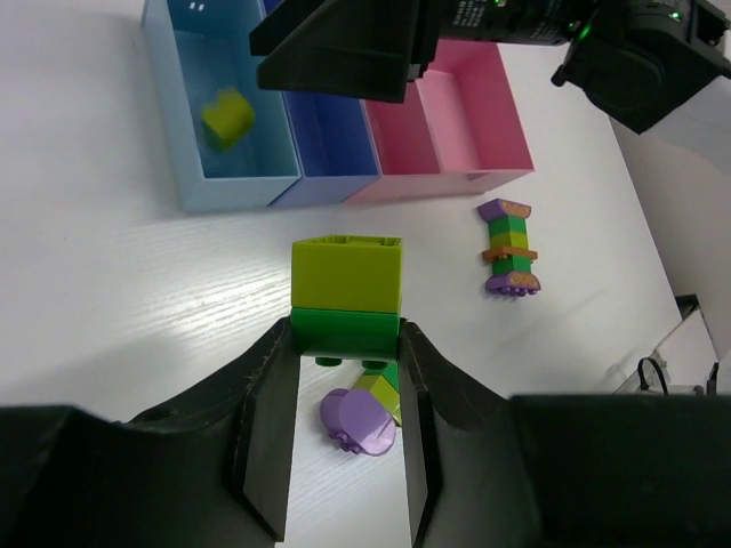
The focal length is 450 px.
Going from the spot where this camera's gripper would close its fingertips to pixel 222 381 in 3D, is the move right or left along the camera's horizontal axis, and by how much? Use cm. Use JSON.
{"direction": "left", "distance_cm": 2.4}

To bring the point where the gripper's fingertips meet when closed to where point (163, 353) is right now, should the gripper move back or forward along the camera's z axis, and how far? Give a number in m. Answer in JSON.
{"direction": "forward", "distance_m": 0.174}

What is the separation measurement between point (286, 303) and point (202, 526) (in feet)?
1.056

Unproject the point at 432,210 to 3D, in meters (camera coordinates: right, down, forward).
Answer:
(0.070, -0.072, 0.503)

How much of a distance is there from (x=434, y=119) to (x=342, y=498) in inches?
16.50

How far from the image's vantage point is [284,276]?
38.8 cm

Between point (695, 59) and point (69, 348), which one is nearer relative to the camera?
point (695, 59)

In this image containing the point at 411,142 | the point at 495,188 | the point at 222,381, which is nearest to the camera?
the point at 222,381

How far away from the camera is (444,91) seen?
55.5cm

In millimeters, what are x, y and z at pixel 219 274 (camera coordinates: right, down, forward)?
(-120, 0, 357)

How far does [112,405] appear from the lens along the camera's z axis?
0.299m

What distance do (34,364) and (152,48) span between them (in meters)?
0.247

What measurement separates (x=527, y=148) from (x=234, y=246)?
343 millimetres

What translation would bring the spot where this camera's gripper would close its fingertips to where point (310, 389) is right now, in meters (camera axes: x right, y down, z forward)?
(-0.044, 0.079, 0.231)

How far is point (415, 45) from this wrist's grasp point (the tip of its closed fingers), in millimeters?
187

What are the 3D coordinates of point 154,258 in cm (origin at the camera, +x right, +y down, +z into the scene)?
(-16.1, -1.2, 33.2)

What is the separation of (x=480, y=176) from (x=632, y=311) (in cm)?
41.8

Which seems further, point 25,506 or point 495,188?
point 495,188

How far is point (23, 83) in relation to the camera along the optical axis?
30.9cm

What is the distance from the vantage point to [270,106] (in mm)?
354

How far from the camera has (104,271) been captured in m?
0.313

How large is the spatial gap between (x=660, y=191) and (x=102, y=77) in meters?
0.883

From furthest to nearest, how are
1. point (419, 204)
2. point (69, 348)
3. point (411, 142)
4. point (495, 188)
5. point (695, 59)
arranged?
point (495, 188), point (419, 204), point (411, 142), point (69, 348), point (695, 59)

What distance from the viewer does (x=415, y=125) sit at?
0.435 m

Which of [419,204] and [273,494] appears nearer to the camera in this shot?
[273,494]

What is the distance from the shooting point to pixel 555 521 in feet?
0.111

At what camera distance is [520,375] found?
0.530 metres
